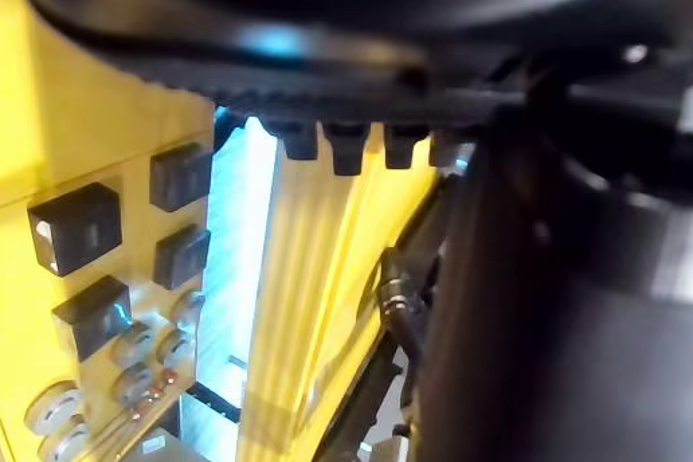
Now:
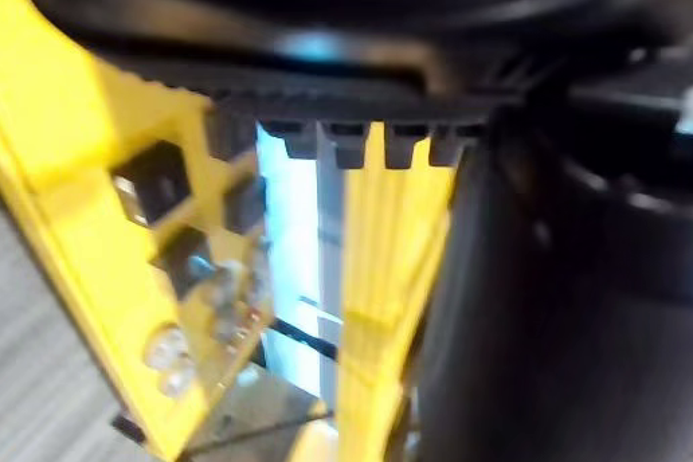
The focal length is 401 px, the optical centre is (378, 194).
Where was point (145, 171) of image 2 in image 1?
[71, 215]
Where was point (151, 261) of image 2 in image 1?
[56, 312]
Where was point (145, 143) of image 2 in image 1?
[78, 184]
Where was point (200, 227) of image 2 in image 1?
[123, 279]
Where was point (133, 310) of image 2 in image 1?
[25, 366]
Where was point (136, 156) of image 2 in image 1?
[63, 198]
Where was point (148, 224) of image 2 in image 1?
[61, 272]
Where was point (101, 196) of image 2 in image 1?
[14, 237]
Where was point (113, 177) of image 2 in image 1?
[32, 219]
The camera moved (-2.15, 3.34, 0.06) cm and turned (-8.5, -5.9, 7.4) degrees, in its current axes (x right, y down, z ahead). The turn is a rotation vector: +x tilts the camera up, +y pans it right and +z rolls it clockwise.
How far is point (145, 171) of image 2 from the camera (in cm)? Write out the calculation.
In image 1: (71, 215)
Lens distortion: small
Without the rotation = (71, 215) rotated by (8.5, 5.9, -7.4) degrees = (134, 190)
Disparity in y = 190 - 171 = 19 px
Pixels from centre = 190 - 194 = -4 px
Depth = (focal length × move down - pixels from centre × move ahead) / disparity = (401 × 3.34 - (-4) × 0.06) / 19 = (1339.34 - (-0.24)) / 19 = 1339.58 / 19 = 70.5 cm
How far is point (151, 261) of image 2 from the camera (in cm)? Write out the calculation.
In image 1: (56, 312)
Lens distortion: small
Without the rotation = (56, 312) rotated by (8.5, 5.9, -7.4) degrees = (141, 277)
Disparity in y = 277 - 261 = 16 px
Pixels from centre = 277 - 194 = 83 px
Depth = (focal length × move down - pixels from centre × move ahead) / disparity = (401 × 3.34 - 83 × 0.06) / 16 = (1339.34 - 4.98) / 16 = 1334.36 / 16 = 83.4 cm
